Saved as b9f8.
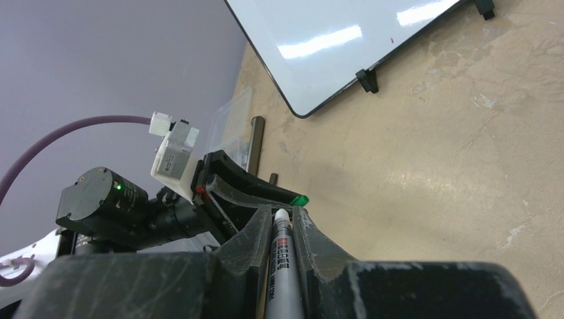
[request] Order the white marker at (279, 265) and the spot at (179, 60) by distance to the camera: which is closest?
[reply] white marker at (279, 265)
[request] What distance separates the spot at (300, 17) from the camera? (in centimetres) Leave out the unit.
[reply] 42.4
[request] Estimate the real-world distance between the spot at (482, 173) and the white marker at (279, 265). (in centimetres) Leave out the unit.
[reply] 27.7
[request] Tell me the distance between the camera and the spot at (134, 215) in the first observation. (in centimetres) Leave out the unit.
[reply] 29.3
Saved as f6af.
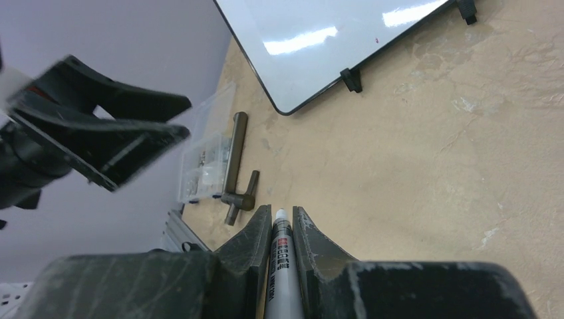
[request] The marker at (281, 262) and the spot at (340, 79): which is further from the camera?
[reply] spot at (340, 79)
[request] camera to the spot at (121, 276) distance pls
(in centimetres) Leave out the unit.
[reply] 3.8
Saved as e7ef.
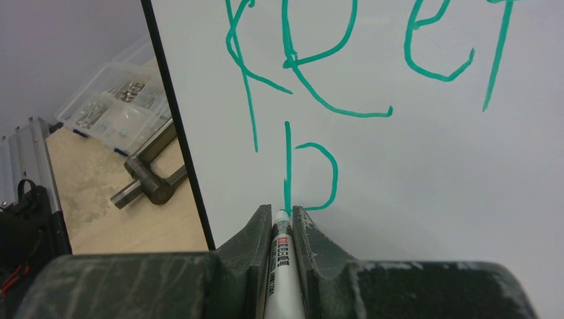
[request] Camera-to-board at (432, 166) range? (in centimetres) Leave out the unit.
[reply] 14.7
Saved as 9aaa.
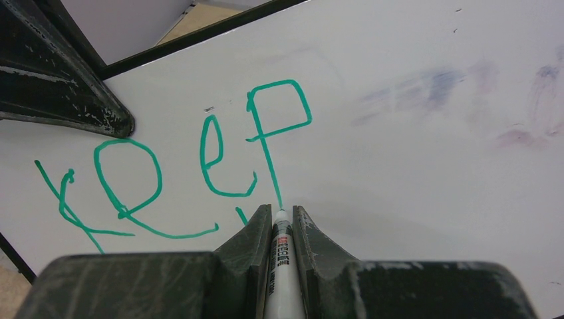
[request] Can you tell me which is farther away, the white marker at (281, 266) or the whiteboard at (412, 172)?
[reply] whiteboard
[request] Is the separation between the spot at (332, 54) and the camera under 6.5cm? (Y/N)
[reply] N.
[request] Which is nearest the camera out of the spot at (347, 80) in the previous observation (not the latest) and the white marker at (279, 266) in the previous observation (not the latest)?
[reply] white marker at (279, 266) in the previous observation (not the latest)
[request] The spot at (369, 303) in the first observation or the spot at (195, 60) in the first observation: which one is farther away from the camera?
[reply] spot at (195, 60) in the first observation
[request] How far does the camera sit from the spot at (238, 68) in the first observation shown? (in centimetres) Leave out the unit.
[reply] 85.2
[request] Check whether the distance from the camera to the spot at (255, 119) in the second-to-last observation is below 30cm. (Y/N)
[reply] Y.
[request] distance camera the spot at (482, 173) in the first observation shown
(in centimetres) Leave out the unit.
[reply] 28.6
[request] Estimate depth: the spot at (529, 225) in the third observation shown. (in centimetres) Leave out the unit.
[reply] 14.7
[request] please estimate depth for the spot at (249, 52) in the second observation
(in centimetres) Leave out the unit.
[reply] 48.0
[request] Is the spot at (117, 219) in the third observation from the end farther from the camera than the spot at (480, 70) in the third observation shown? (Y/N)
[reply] Y.
